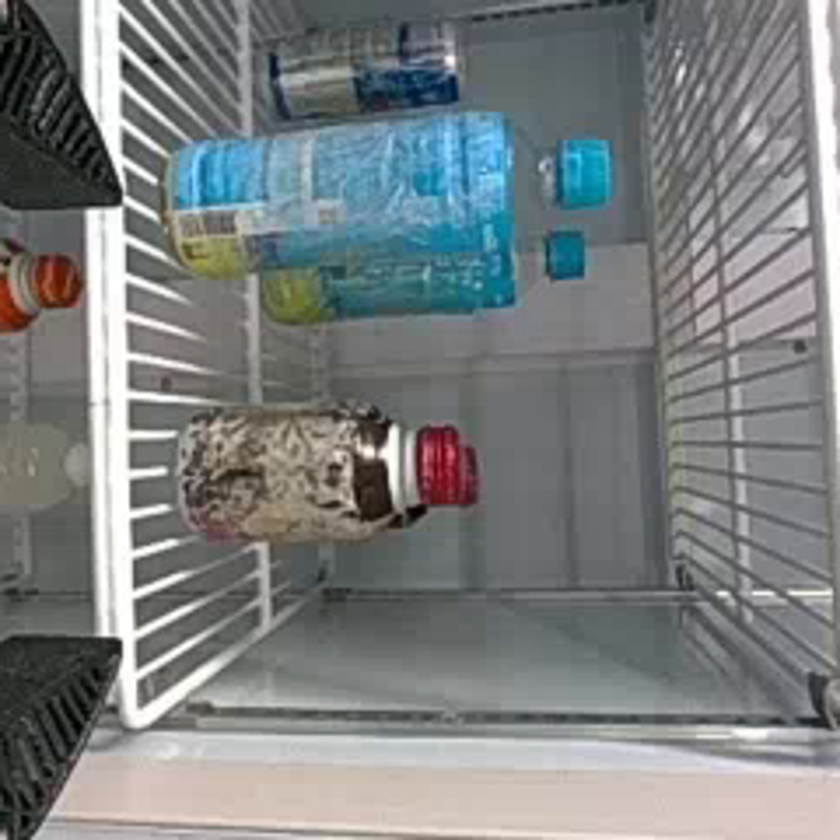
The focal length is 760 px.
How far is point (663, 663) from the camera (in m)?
0.402
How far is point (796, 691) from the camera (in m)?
0.345
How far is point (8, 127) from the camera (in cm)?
13.7
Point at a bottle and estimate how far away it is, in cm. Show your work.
Location: (299, 474)
Endpoints: (327, 407), (327, 540)
Span in the image = 540 - 407 = 133 px
True span ≈ 6.1 cm
Distance from the camera = focal length · true span / span in the image = 760 · 6.1 / 133 = 34.9 cm
